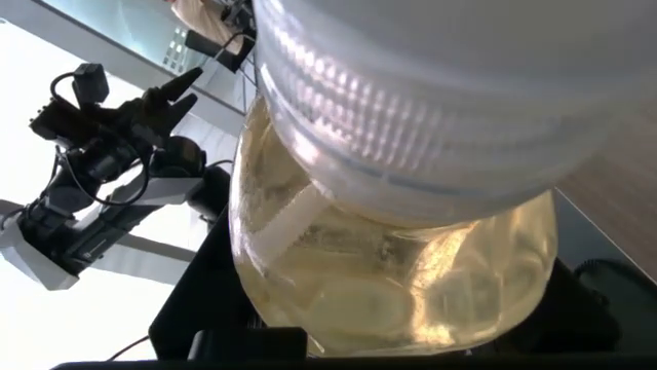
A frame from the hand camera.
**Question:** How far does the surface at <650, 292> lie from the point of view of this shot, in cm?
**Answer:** 29.8 centimeters

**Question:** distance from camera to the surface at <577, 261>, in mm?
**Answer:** 352 millimeters

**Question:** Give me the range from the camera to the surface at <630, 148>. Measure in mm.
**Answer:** 351 millimeters

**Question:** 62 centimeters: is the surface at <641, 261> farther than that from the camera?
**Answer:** no

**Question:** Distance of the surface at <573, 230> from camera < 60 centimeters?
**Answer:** yes

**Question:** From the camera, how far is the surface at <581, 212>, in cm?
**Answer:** 36.2 centimeters

